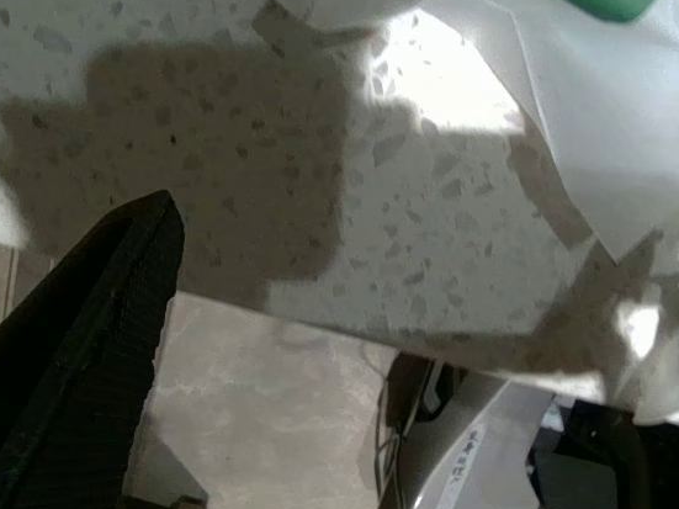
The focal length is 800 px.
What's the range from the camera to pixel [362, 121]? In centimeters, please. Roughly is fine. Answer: Maybe 16 centimeters.
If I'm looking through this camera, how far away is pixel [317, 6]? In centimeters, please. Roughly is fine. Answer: Pixel [317, 6] sits about 15 centimeters away.
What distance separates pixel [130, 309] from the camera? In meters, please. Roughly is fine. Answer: I'd estimate 0.10 meters.
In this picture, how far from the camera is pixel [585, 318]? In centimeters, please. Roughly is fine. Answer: About 17 centimeters.
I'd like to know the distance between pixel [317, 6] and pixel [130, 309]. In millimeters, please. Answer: About 77 millimeters, straight-line.
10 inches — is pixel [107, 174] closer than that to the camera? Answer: Yes.
